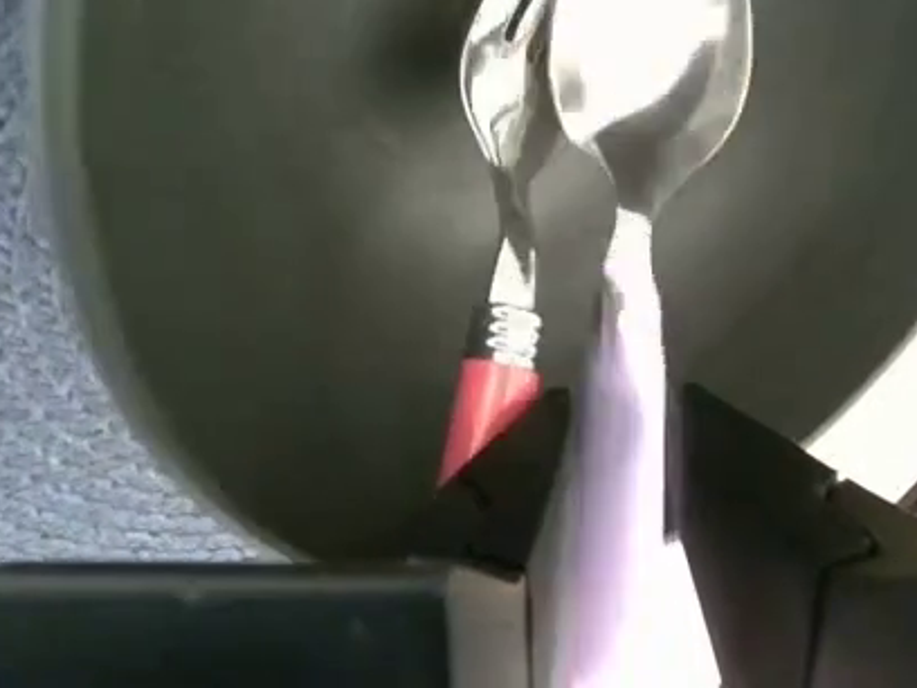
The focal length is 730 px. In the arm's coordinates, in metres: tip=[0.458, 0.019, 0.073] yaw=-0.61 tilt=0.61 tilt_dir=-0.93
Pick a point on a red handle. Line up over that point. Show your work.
Red handle: pixel (491, 401)
Where the gripper would land: (426, 241)
Error right in the picture: about -0.021 m (as if seen from straight overhead; perspective puts the point's pixel right of the landing spot)
Error up in the picture: about 0.011 m (as if seen from straight overhead; perspective puts the point's pixel below the landing spot)
Picture right, in the arm's axes = (cos(yaw), sin(yaw)) = (cos(-0.61), sin(-0.61)) = (0.820, -0.573)
Picture up, in the arm's axes = (-sin(yaw), cos(yaw)) = (0.573, 0.820)
Move = error right * picture right + error up * picture up = -0.021 * (0.820, -0.573) + 0.011 * (0.573, 0.820) = (-0.011, 0.021) m
Goal = tip + move = (0.458, 0.019) + (-0.011, 0.021) = (0.447, 0.040) m
Length of the move = sqrt((-0.011)^2 + 0.021^2) = 0.024 m
Lined up to begin with (within 0.02 m)? 0.024 >= 0.02, so no
